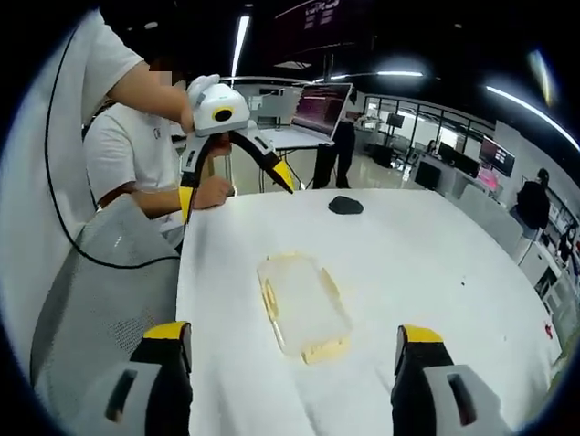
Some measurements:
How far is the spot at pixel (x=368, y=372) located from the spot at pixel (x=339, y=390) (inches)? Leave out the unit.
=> 1.9
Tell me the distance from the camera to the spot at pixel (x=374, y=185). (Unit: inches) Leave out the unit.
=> 118.5
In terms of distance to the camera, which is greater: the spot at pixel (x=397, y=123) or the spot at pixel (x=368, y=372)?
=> spot at pixel (x=397, y=123)
